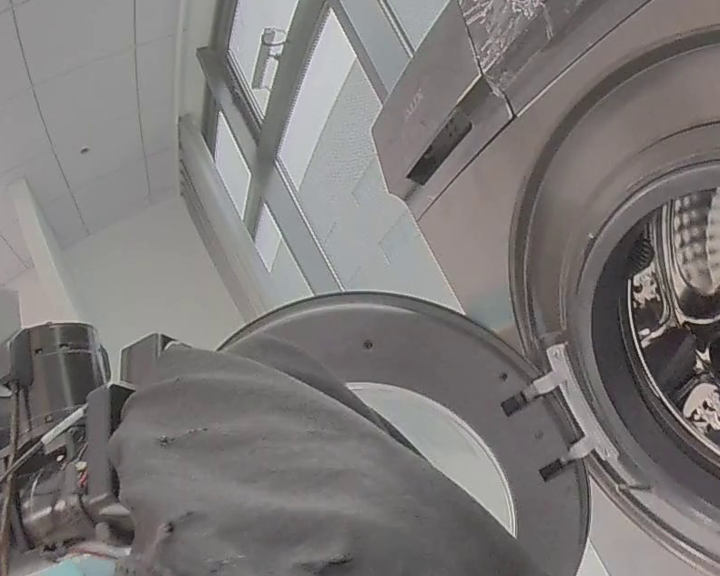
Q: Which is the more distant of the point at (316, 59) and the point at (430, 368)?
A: the point at (316, 59)
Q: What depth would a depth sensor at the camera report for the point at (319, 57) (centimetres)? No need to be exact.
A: about 213 centimeters
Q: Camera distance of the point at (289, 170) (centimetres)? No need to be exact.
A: about 289 centimeters
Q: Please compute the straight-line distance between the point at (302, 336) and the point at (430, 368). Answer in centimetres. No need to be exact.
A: about 12 centimeters
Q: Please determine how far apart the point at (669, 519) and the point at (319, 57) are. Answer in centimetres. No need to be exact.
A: about 220 centimeters
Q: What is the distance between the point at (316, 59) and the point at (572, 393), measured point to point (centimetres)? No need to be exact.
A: about 209 centimeters
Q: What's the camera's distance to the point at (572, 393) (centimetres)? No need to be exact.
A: about 42 centimeters
